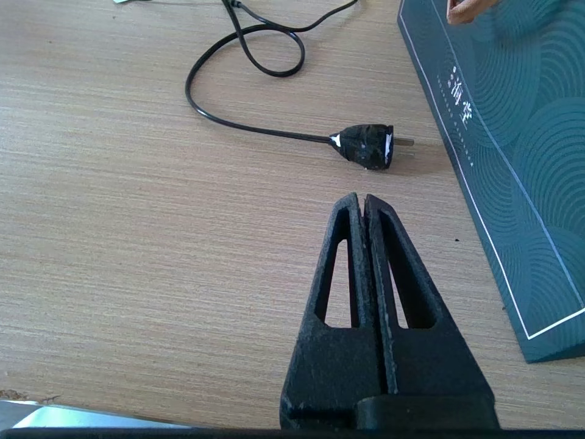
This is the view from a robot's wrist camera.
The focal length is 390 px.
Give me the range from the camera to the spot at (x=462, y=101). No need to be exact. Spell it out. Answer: two hundred fifty-three millimetres
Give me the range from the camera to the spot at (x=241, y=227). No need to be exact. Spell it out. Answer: two hundred sixty-one millimetres
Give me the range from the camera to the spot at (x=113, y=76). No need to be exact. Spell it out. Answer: three hundred thirty-seven millimetres
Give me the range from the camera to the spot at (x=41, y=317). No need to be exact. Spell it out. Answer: two hundred thirty-eight millimetres
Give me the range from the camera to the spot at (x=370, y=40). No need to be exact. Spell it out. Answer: three hundred fifty-four millimetres
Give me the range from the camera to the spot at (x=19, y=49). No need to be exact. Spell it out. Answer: three hundred fifty-eight millimetres
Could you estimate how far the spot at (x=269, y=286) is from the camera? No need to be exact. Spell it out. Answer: two hundred forty millimetres
